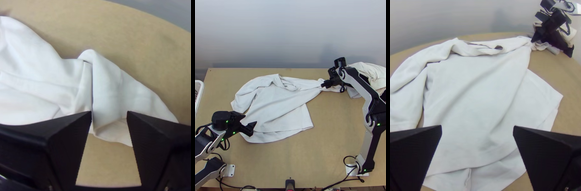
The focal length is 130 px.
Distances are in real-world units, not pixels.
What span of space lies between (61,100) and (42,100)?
0.099 ft

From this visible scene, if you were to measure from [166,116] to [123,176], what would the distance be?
10.0 centimetres

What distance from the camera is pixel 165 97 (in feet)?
0.507

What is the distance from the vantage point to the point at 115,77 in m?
0.131

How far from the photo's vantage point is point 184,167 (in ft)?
0.094

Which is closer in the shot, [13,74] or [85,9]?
[13,74]

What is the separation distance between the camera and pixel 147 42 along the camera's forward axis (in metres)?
0.166

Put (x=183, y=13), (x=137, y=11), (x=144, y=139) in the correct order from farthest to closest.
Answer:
(x=183, y=13) > (x=137, y=11) > (x=144, y=139)

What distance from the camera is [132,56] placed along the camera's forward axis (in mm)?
166

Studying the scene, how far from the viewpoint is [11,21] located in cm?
18.4

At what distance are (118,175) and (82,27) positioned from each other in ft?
0.734

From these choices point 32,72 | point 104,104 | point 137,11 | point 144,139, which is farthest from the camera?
point 137,11

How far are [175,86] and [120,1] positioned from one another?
295 millimetres

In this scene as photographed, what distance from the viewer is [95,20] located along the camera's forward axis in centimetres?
17.8

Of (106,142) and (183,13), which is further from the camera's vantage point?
(183,13)

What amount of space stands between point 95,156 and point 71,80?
0.101 meters

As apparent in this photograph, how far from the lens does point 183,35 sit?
160mm

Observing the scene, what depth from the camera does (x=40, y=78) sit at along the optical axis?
146 millimetres

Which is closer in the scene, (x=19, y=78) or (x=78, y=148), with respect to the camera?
(x=78, y=148)

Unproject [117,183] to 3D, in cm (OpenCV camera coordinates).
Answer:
(2.6, 12.6, 14.7)

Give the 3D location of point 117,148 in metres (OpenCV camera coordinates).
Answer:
(0.026, 0.070, 0.154)

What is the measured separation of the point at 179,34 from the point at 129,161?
214mm

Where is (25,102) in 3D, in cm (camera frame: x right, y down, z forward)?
(-9.5, 1.1, 15.3)
